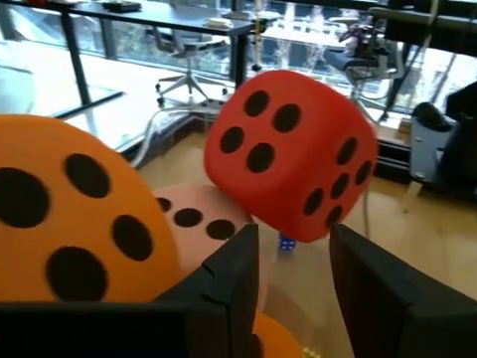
Would a sideways shift to the camera's right take the gripper away from or toward the big orange die at (49, 219)?
Away from
If this photo were flipped left to right, which half would the big orange die at (49, 219) appear in, left or right?
Right
